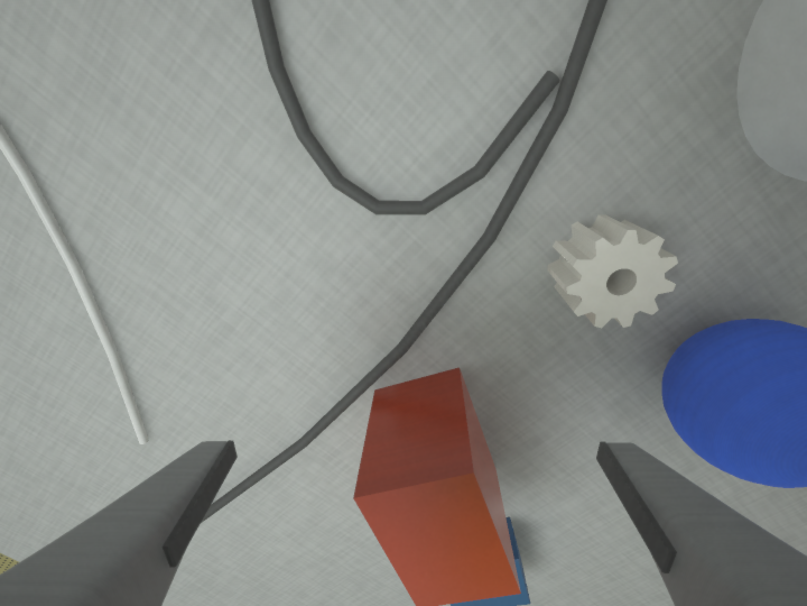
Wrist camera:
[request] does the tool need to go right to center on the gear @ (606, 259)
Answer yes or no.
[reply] Yes.
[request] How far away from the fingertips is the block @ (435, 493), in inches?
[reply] 1.1 in.
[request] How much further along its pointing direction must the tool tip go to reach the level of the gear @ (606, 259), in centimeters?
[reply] 3.9 cm.
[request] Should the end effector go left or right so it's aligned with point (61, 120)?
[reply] Left.
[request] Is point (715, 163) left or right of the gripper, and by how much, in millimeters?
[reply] Right 102 mm.
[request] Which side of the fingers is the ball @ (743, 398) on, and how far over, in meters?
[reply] Right 0.101 m.
